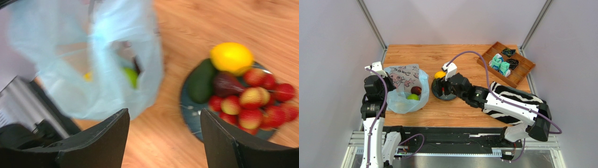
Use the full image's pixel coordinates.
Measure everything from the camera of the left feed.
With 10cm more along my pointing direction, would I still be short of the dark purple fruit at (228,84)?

yes

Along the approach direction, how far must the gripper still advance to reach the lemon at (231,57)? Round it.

18cm

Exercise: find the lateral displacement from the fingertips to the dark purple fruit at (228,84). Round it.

right by 12cm

